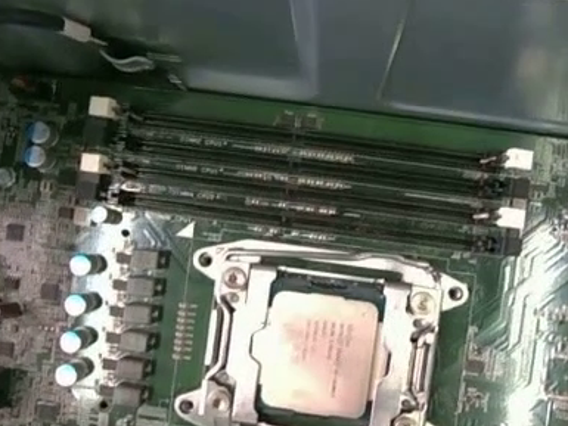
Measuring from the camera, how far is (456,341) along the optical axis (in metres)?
0.214

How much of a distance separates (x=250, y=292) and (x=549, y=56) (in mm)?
125

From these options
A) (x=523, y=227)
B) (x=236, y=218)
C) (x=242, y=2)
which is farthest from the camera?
(x=236, y=218)

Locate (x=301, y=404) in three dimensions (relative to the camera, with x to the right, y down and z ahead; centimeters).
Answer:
(0.7, 7.0, 20.9)

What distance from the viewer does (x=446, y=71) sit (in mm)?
174

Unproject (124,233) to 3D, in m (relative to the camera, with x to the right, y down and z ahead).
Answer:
(-0.061, 0.008, 0.227)

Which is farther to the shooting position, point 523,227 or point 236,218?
point 236,218

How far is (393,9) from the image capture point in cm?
13.9

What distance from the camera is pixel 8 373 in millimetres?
224

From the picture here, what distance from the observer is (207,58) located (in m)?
0.200

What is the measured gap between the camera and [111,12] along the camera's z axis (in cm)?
17.3

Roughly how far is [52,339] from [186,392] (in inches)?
2.21

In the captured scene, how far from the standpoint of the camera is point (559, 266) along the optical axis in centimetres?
21.4

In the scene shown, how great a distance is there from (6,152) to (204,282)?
0.304 feet

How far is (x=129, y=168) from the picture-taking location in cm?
22.1

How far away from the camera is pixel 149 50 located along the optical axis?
0.664ft

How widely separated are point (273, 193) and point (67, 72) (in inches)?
3.62

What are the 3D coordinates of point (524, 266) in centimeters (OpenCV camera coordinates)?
(9.1, 2.0, 21.5)

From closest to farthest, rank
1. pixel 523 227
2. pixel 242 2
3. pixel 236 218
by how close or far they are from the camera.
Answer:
1. pixel 242 2
2. pixel 523 227
3. pixel 236 218

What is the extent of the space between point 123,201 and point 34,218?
0.038 meters

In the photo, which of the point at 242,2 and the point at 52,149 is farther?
the point at 52,149

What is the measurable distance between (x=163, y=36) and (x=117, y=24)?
0.014 m
